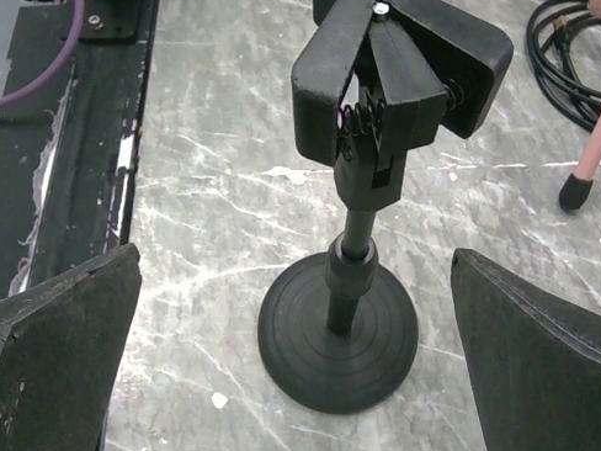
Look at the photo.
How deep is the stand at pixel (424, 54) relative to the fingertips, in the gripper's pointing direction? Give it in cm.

Still 2.6 cm.

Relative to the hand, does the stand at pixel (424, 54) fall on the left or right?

Looks like right.

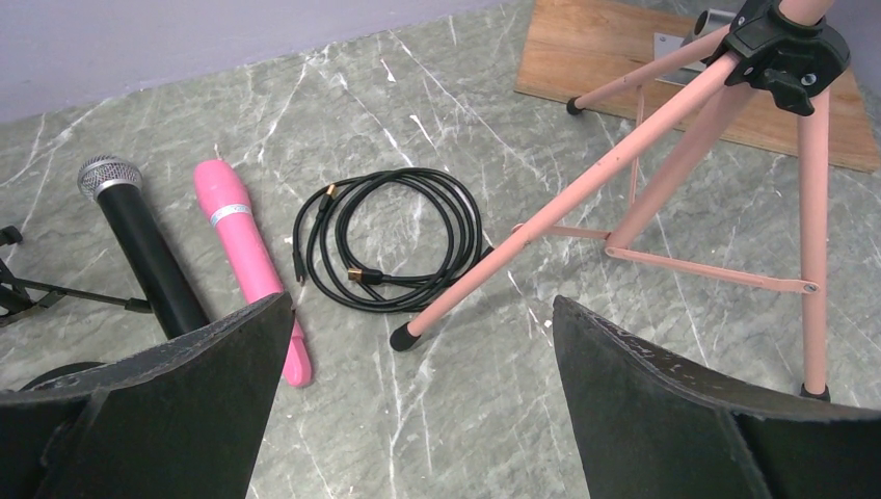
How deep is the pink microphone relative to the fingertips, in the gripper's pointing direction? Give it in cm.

Still 22.4 cm.

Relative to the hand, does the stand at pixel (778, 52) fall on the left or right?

Looks like right.

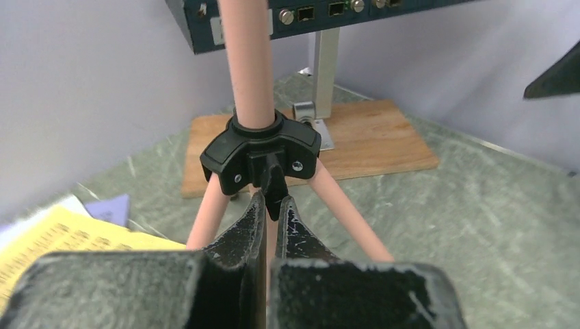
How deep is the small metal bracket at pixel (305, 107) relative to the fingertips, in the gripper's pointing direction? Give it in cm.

Still 32.6 cm.

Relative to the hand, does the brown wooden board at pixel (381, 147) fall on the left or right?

Looks like right.

